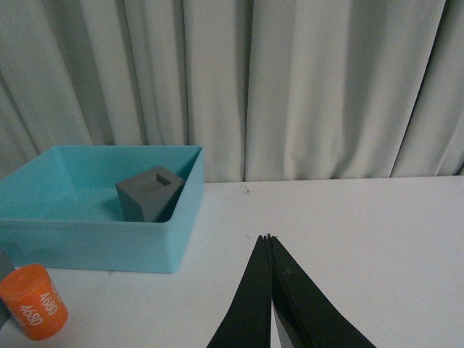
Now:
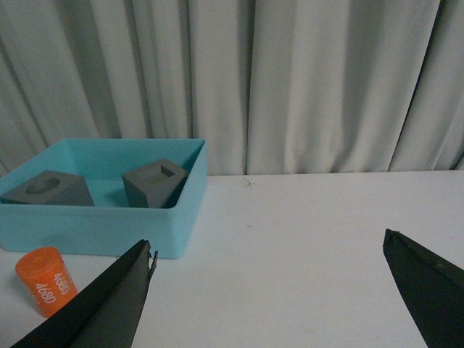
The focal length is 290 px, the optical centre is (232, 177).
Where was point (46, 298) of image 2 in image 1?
[31, 320]
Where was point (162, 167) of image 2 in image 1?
[158, 175]
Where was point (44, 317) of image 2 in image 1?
[31, 340]
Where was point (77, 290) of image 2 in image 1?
[66, 309]
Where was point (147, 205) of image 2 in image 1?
[142, 216]
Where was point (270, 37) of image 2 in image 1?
[269, 40]
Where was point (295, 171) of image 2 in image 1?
[295, 177]
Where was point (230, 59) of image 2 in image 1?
[228, 62]
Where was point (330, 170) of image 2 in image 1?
[331, 176]
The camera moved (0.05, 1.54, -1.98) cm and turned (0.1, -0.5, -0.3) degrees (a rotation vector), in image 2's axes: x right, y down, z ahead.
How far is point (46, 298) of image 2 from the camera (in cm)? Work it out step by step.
In image 1: (31, 320)
Lens distortion: small
Corrected for the turn = (31, 320) rotated by (-0.1, 0.5, 0.3) degrees = (34, 319)
Disparity in y = 319 - 298 = 21 px
Pixels from centre = 319 - 177 = 142 px
Depth = (focal length * move down - pixels from centre * move ahead) / disparity = (290 * 1.54 - 142 * (-1.98)) / 21 = (446.6 - (-281.16)) / 21 = 727.76 / 21 = 34.7 cm
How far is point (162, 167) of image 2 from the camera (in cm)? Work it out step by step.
In image 1: (158, 175)
Lens distortion: small
Corrected for the turn = (158, 175) rotated by (-0.1, 0.5, 0.3) degrees = (161, 175)
Disparity in y = 175 - 167 = 8 px, too small to triangulate
Depth by eye ≈ 52.9 cm
